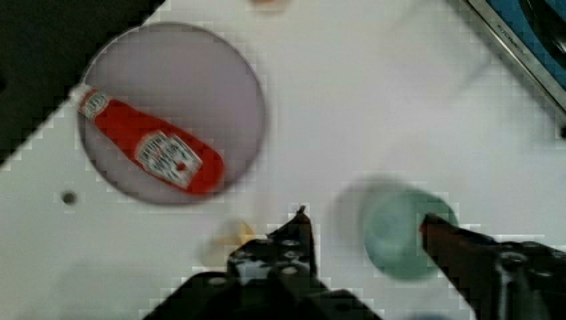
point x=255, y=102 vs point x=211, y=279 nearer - point x=211, y=279
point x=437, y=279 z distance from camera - 56.7 centimeters
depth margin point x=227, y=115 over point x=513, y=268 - 41.7 centimeters
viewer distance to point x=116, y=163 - 53.9 centimeters
